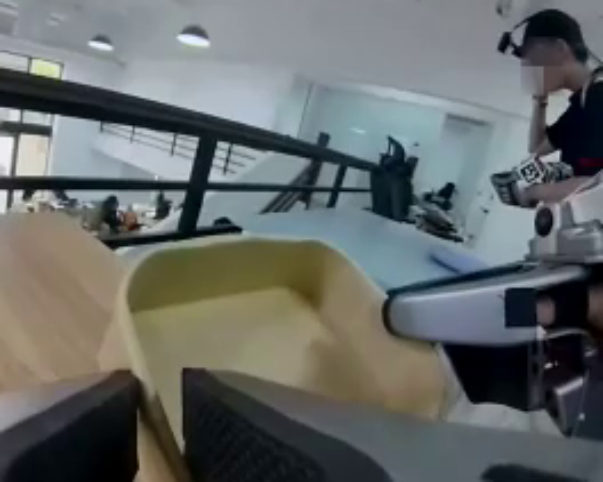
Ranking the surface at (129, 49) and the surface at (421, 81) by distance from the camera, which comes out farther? the surface at (129, 49)
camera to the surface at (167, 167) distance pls 22.4 feet
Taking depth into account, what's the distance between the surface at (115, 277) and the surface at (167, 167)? 23.1 feet
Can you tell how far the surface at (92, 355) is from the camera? 0.9 feet
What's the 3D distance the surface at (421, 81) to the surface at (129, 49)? 19.7 feet
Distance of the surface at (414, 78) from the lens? 16.4 feet
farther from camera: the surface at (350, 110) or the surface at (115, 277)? the surface at (350, 110)
